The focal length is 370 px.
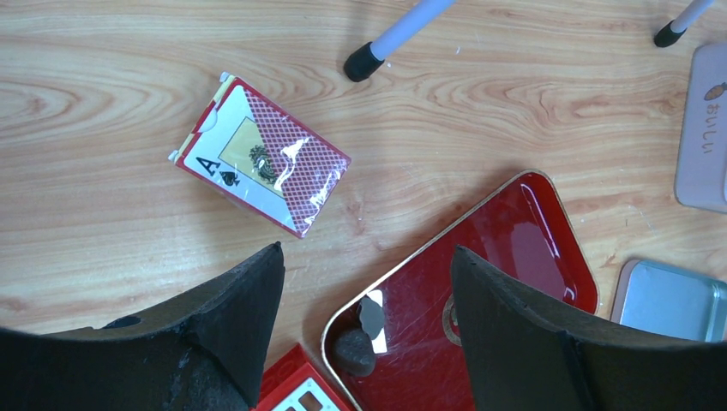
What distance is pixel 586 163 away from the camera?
1.186ft

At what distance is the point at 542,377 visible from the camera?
0.239 feet

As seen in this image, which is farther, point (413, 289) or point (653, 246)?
point (653, 246)

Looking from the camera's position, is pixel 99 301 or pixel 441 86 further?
pixel 441 86

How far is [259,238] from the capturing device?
10.05 inches

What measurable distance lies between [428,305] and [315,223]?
115 millimetres

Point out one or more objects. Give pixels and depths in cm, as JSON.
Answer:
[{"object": "cellophane-wrapped card deck", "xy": [261, 167], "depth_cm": 23.3}]

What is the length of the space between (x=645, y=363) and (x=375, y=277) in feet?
0.806

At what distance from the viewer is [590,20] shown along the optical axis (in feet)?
1.156

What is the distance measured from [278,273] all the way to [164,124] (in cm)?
15.3

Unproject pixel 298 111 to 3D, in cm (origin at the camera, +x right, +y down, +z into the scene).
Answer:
(-5.0, -6.8, 26.0)

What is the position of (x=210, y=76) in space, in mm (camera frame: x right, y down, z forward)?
(-103, -86, 238)

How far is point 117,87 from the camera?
0.723ft

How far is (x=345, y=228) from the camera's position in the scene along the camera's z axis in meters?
0.277

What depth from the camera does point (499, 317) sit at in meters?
0.095

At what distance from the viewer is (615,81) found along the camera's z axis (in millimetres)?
370

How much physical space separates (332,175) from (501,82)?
179mm

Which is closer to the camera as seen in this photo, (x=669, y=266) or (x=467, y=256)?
(x=467, y=256)
